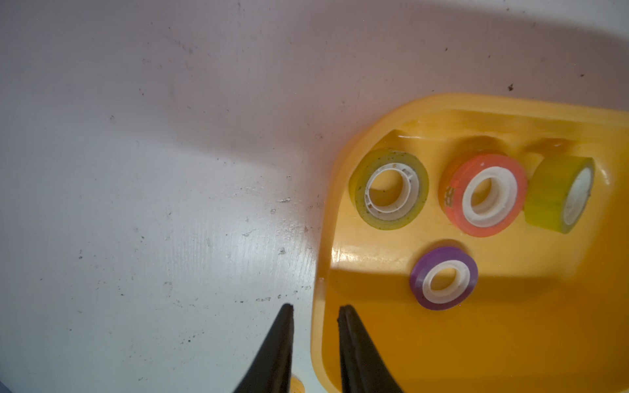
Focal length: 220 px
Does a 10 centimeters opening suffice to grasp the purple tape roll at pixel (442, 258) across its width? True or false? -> True.
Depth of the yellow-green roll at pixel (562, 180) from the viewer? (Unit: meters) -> Maybe 0.14 meters.
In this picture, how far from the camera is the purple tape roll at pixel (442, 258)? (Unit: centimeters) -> The purple tape roll at pixel (442, 258) sits about 17 centimeters away.
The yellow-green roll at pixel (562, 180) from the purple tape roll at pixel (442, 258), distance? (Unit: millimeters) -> My estimate is 89 millimeters.
